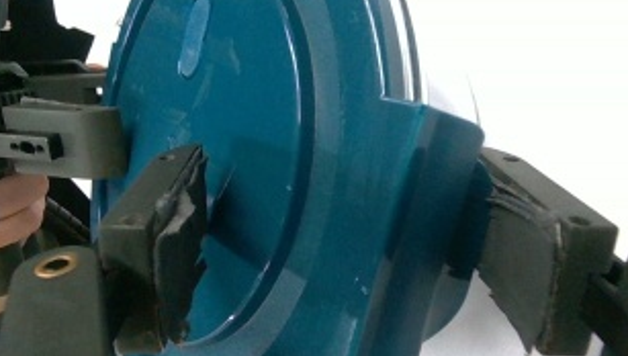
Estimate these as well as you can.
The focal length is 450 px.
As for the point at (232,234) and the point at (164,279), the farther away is the point at (232,234).
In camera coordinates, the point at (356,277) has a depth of 0.074 meters.
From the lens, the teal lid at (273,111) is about 0.090 meters away.
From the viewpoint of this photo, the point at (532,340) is 0.071 meters away.
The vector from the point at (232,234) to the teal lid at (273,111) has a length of 0.029 meters.
